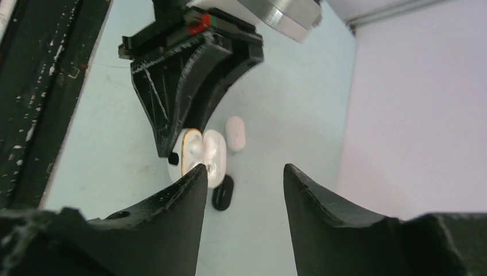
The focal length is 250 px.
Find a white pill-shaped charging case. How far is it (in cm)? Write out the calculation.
Position in the image: (200, 149)
Endpoints: (169, 156), (226, 160)
Span in pixels = sqrt((226 - 169)^2 + (160 - 156)^2) = 57 px
Physical span: about 5.0 cm
Depth = focal length * physical span / span in pixels = 250 * 5.0 / 57 = 21.9 cm
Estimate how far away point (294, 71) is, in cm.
61.4
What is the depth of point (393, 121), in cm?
70.4
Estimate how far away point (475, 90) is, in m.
0.585
